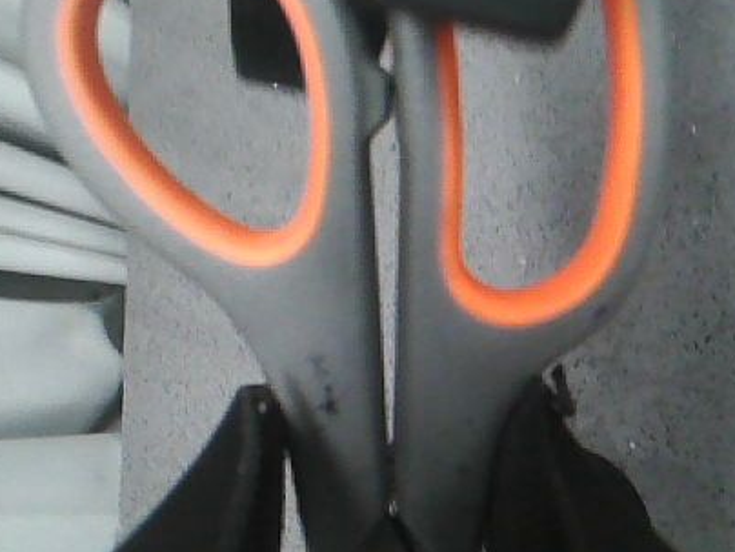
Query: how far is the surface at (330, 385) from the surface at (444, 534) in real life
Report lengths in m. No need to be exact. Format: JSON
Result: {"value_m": 0.03}
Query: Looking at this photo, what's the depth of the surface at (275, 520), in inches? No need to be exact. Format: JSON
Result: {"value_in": 4}
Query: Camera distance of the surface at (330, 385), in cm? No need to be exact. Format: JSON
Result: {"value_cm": 11}
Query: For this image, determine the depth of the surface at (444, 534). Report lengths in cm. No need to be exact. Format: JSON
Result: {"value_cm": 12}
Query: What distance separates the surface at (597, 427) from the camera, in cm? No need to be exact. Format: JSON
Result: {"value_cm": 42}
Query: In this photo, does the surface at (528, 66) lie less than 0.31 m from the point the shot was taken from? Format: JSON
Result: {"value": false}
